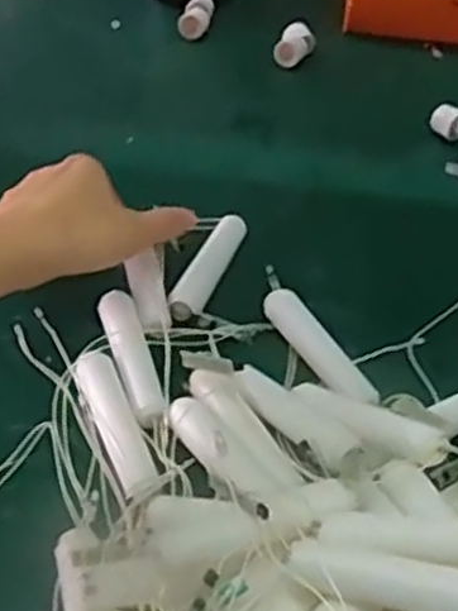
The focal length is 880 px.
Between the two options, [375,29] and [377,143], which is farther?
[375,29]

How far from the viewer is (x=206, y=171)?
0.601 metres

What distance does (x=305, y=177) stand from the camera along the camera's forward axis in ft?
1.992

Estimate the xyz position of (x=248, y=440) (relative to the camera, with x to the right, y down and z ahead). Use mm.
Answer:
(9, 61, 391)

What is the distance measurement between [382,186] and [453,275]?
0.099 metres

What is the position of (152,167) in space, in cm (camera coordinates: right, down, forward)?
(-5.3, -9.4, 61.0)

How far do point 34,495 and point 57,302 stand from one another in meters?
0.131

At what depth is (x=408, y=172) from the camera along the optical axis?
62.3 centimetres

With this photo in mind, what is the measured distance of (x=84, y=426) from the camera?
42.9cm

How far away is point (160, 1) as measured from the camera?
2.687 feet

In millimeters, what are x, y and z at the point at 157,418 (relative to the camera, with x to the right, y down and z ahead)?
(-35, 55, 425)

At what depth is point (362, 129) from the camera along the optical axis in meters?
0.658

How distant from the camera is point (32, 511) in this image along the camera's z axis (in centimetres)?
39.0

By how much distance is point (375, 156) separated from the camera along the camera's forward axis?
633 millimetres

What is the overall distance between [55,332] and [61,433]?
0.255 ft

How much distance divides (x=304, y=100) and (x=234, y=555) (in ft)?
1.475

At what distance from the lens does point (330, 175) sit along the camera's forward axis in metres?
0.613

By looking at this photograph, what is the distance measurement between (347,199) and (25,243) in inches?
10.58

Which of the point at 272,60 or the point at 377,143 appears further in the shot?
the point at 272,60

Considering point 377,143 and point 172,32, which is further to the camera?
point 172,32

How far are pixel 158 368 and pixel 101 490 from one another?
0.229 ft
